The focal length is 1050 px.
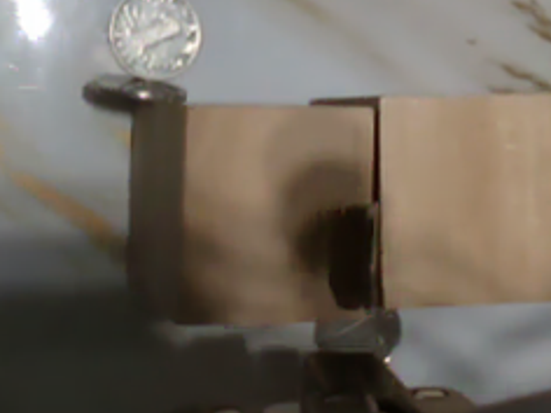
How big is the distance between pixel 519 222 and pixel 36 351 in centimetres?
12.7

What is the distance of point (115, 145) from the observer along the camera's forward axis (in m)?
0.278

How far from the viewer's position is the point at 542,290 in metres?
0.266

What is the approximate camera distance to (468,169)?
0.258 metres

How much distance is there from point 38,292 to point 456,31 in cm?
13.9

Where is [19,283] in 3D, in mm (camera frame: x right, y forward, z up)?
(-67, 274, -20)

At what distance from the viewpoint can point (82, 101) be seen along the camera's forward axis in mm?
274

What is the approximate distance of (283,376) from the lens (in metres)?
0.299

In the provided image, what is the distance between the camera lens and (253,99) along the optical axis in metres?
0.290

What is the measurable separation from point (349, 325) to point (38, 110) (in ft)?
0.346

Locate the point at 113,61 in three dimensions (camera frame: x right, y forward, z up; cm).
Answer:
(-4.3, 27.6, 3.8)

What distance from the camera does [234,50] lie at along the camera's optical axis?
287 millimetres

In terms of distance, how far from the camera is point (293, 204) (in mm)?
244

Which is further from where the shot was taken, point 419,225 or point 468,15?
point 468,15

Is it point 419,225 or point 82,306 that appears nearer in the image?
point 419,225

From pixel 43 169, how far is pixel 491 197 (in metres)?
0.113

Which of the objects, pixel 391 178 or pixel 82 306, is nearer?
pixel 391 178

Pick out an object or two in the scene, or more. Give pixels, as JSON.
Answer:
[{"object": "small grey coin", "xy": [356, 332]}]
